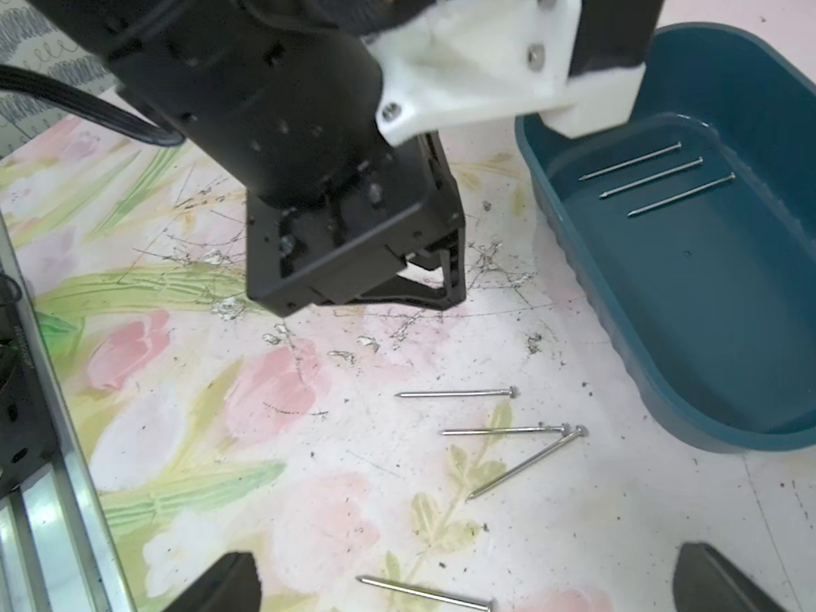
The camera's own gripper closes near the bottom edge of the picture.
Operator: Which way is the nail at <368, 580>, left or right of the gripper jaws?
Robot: Left
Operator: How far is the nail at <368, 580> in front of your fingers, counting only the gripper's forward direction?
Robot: 10.0 centimeters
